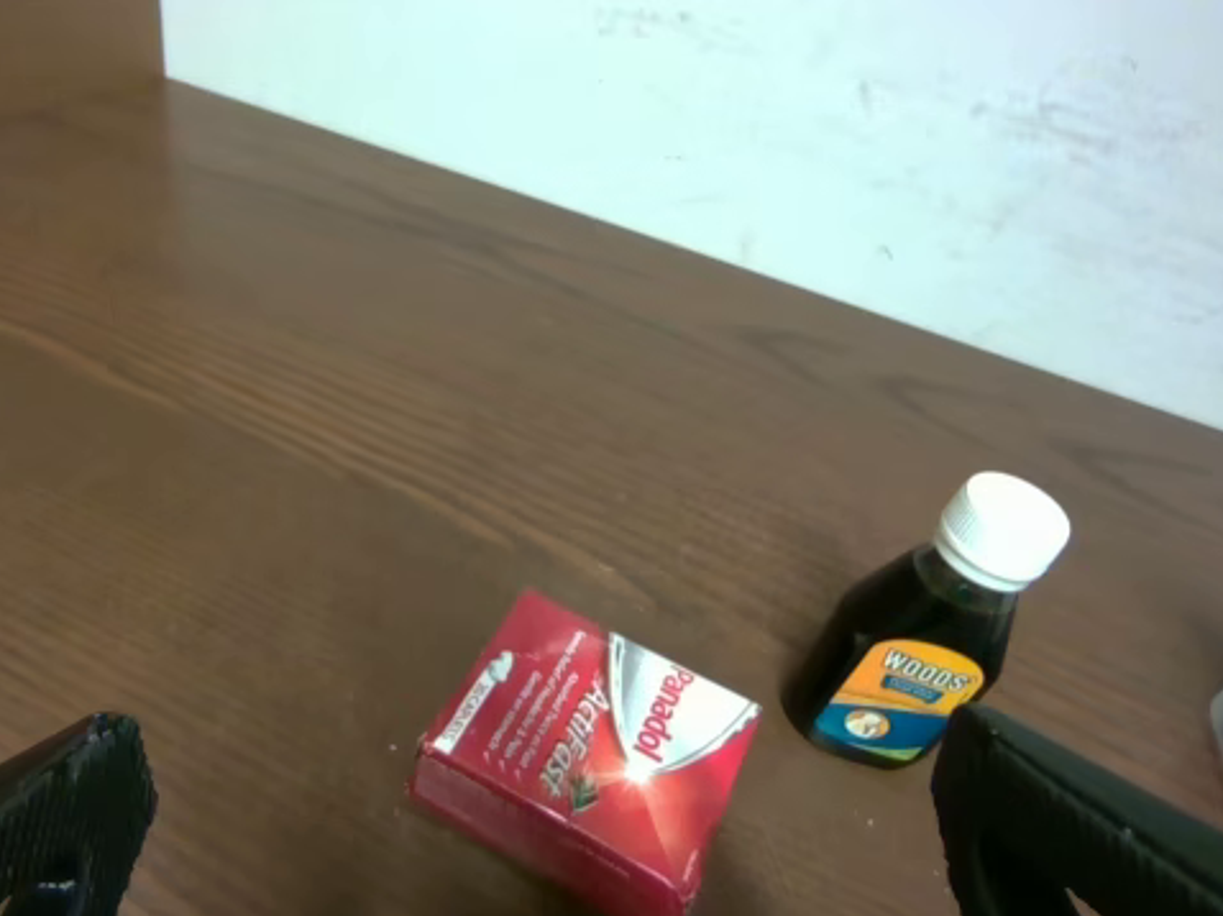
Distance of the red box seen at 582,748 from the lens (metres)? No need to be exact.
0.24 metres.
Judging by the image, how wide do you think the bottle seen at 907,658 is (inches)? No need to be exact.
2 inches.
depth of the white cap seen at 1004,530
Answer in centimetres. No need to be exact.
23 centimetres.
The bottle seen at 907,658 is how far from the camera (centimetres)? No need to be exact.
26 centimetres.
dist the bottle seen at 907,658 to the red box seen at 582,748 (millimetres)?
107 millimetres.
